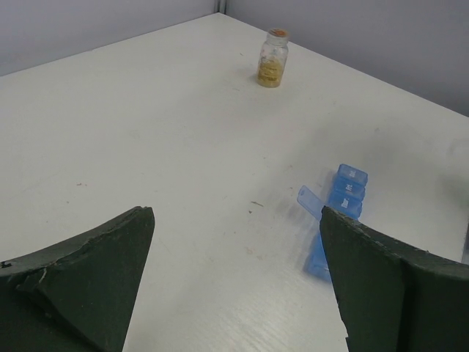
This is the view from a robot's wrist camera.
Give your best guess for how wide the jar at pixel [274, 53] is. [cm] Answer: Looks like 5.0 cm.
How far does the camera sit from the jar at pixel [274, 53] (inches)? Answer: Estimated at 20.2 in.
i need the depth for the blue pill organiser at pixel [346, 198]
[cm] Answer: 35.3 cm from the camera.
